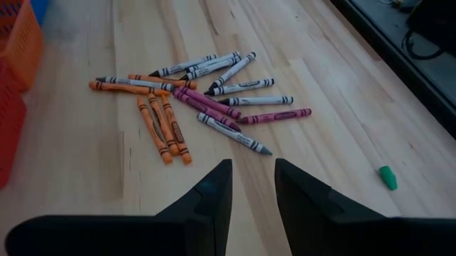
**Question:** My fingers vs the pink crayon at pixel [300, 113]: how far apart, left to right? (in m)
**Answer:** Right: 0.072 m

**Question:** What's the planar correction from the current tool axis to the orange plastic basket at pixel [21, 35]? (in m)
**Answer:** Left: 0.227 m and up: 0.062 m

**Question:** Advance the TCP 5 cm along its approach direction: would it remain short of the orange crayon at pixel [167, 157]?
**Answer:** Yes

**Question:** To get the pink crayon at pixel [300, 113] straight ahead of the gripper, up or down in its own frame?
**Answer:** Down

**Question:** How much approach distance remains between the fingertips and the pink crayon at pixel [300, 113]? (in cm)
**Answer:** 16.9 cm

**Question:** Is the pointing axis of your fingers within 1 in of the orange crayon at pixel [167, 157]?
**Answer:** No

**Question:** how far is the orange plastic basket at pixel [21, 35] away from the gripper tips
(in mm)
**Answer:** 285 mm

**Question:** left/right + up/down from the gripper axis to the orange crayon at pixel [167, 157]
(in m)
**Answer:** Left: 0.072 m and down: 0.050 m

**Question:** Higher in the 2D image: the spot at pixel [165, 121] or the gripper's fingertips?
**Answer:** The spot at pixel [165, 121]

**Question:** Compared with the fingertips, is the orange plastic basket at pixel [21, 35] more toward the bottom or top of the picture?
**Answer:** Top

